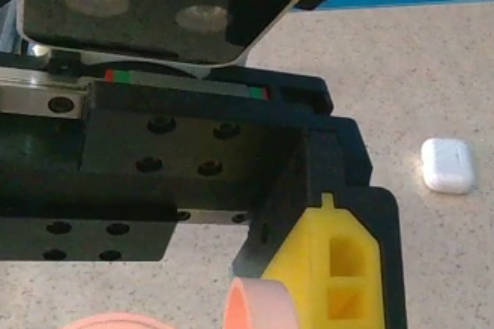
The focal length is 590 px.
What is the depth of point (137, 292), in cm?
45.0
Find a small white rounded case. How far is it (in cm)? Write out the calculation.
Position in the image: (448, 166)
Opposite edges: (421, 166), (475, 166)
Size in pixels = 475 − 421 = 54 px
Actual size ≈ 4.8 cm
Depth = focal length × actual size ÷ size in pixels = 590 × 4.8 ÷ 54 = 52.4 cm
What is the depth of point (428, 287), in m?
0.464
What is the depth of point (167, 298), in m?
0.448
